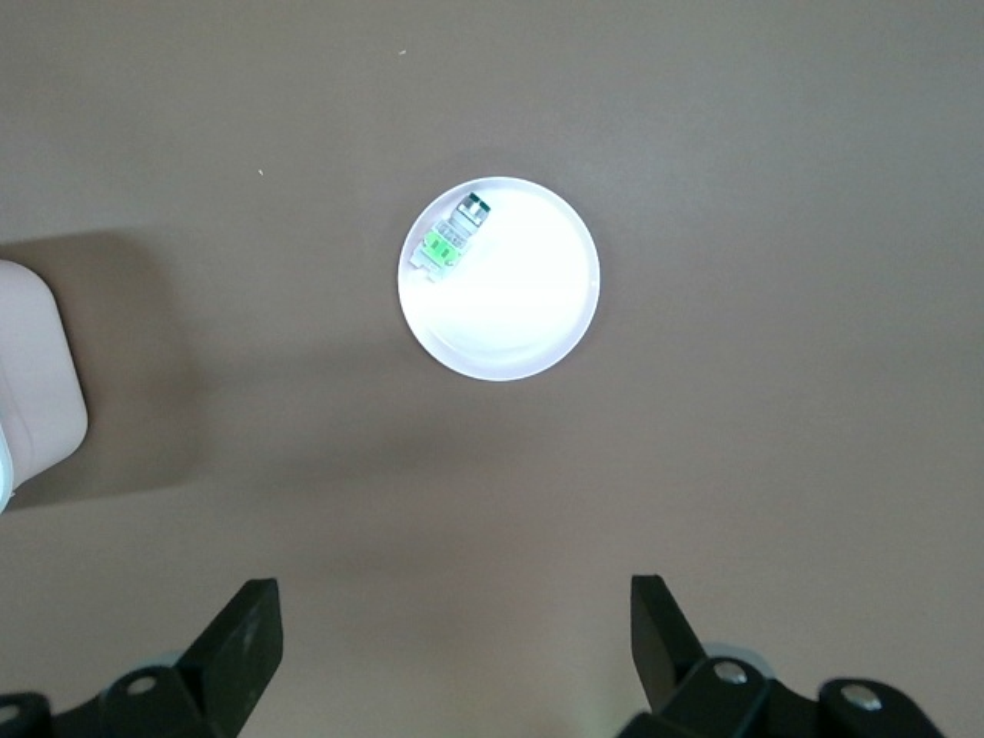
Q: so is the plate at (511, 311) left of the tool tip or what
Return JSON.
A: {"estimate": false}
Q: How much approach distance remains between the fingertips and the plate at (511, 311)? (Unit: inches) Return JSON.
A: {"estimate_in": 16.1}
